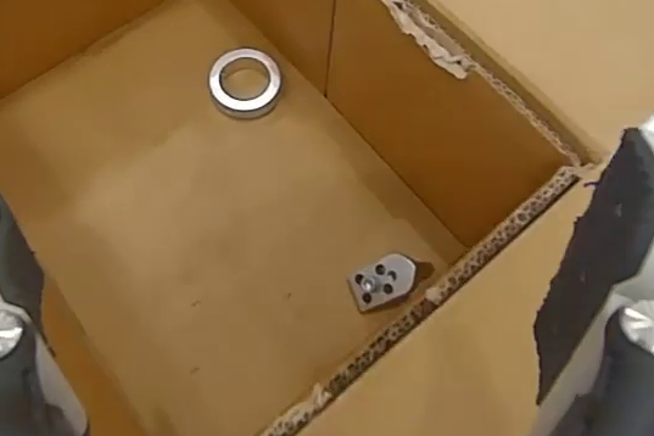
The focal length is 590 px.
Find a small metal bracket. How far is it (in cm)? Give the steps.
Location: (386, 281)
Edge pixels: (352, 292), (416, 269)
Size in the image = sqrt((416 - 352)**2 + (292 - 269)**2) = 68 px
Actual size ~ 4.1 cm
Distance from the camera = focal length * actual size / size in the image = 590 * 4.1 / 68 = 35.6 cm
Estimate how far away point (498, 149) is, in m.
0.273
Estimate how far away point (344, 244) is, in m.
0.374
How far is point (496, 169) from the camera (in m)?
0.285
